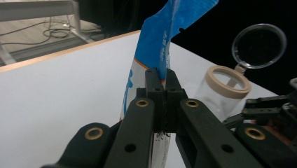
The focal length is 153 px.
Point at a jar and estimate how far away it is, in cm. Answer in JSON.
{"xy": [224, 87], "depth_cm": 25.2}
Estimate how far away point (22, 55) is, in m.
1.375
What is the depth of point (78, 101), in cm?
28.9
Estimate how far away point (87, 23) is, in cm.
213.5
